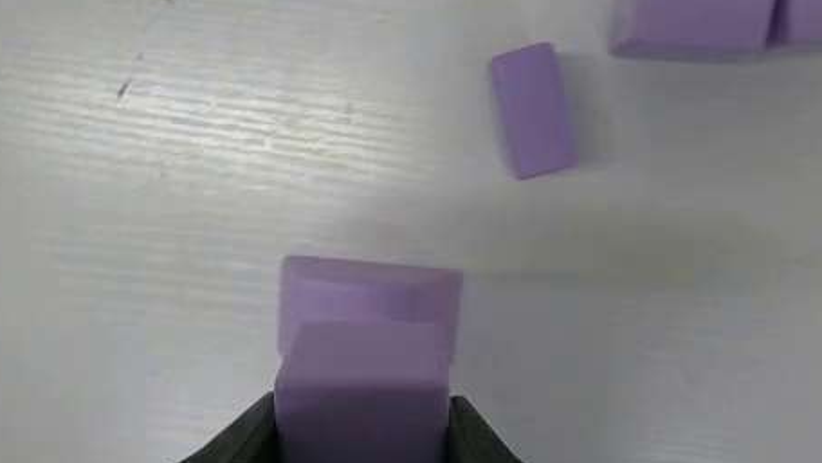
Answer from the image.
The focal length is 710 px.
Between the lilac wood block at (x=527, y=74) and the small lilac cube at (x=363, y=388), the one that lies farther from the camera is the lilac wood block.
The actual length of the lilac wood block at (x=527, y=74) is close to 2.9 cm.
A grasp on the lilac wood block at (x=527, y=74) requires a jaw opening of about 1.6 cm.
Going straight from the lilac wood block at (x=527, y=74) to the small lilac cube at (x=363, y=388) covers 9.0 cm.
